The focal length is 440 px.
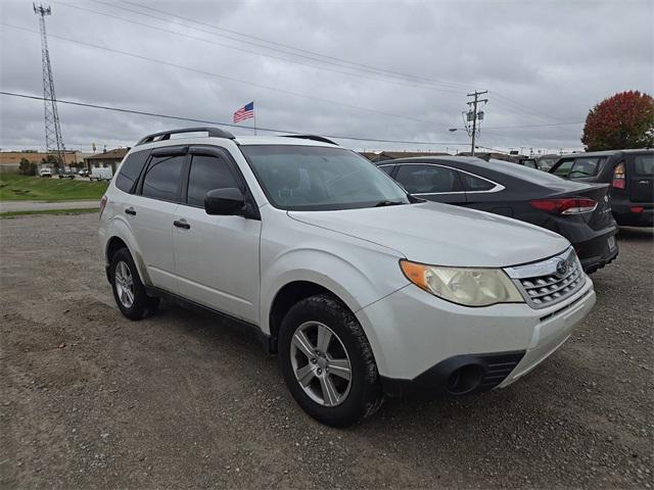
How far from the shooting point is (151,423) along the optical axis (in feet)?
8.88

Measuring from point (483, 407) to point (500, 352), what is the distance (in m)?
0.89

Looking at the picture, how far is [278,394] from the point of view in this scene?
3.01 m

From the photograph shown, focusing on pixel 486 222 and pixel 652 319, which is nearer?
pixel 486 222

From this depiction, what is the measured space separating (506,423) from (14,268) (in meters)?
7.37

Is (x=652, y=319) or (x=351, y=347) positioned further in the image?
(x=652, y=319)

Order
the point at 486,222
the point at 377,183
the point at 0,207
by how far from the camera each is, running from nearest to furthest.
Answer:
the point at 486,222
the point at 377,183
the point at 0,207

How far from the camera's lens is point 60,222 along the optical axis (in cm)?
1366

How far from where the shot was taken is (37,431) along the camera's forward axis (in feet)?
8.68

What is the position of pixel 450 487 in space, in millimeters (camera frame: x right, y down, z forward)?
(610, 1203, 2170)

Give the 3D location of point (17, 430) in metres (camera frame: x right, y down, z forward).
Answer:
(-1.88, 1.13, 2.66)

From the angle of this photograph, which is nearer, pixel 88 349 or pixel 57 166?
pixel 88 349

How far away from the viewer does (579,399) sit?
9.57 ft

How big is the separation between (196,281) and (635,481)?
305cm

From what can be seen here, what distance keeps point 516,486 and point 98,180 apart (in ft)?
179

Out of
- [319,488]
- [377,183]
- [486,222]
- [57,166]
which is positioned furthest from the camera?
[57,166]

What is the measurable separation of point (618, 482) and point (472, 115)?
5031 centimetres

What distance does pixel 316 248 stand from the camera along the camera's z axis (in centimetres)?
258

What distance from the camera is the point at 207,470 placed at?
2.28 m

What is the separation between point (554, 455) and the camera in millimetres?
2381

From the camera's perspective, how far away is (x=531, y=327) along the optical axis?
7.19 feet

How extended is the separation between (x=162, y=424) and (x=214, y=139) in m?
2.16

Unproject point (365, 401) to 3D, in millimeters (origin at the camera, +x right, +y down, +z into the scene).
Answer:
(211, 863, 2408)
